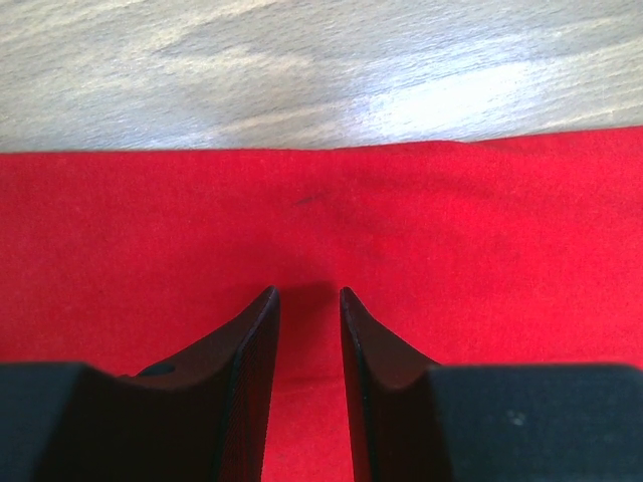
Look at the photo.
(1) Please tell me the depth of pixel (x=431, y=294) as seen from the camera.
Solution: 16.8 centimeters.
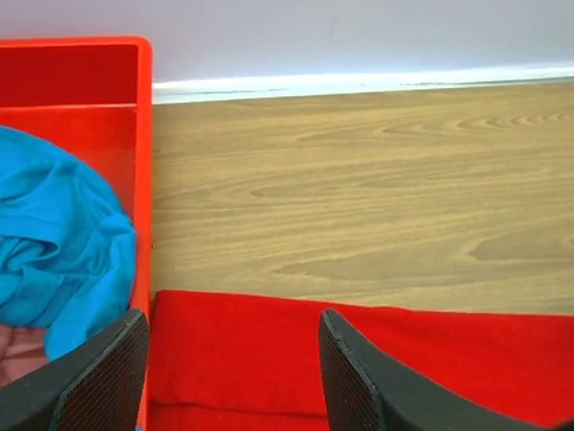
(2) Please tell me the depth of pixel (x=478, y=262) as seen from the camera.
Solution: 51.4 centimeters.
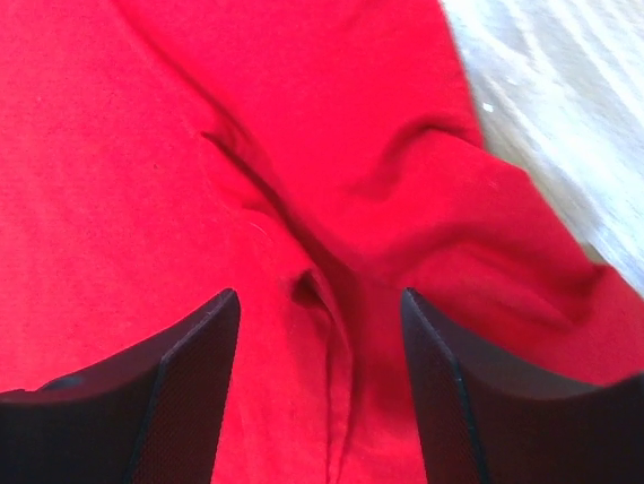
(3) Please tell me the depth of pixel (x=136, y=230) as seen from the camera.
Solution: 21.1 centimeters.
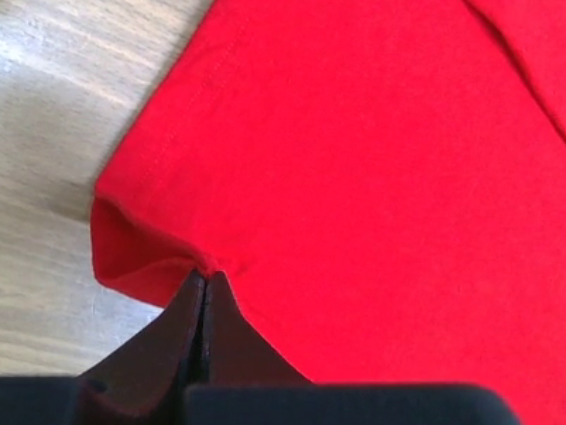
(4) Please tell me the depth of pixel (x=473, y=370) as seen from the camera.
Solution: 31.6 centimeters.
